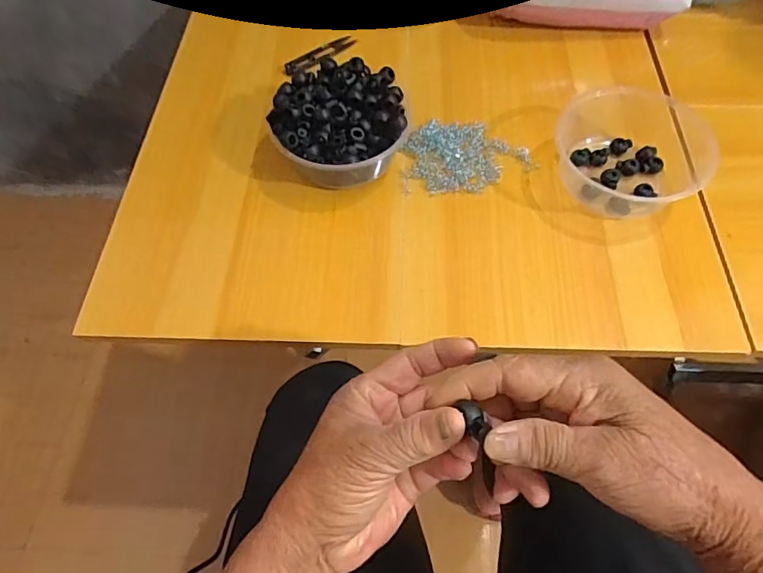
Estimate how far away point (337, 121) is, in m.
0.481
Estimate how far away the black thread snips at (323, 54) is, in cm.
63.3
